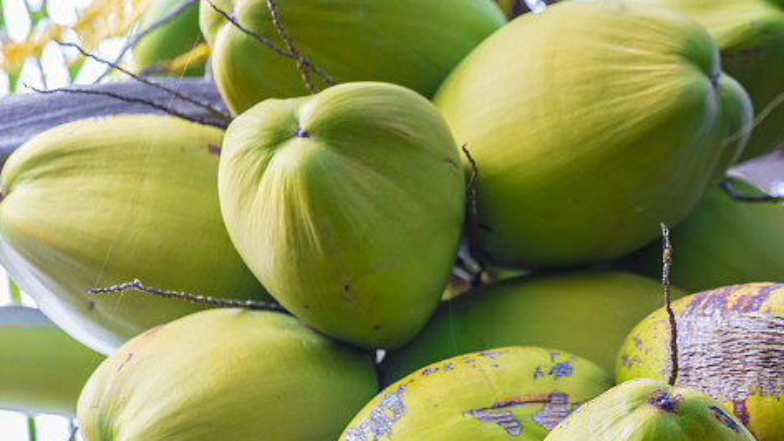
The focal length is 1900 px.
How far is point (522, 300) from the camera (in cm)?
149.2
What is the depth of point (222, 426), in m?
1.363
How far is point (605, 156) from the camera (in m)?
1.442
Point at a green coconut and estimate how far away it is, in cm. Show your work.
Pixel: (590, 128)
Endpoints: (478, 181), (726, 75)
Size in pixels = sqrt((726 - 478)**2 + (181 - 75)**2) = 270 px
Real size ~ 20.8 cm
Depth = focal length * real size / size in pixels = 1900 * 20.8 / 270 = 146.4 cm
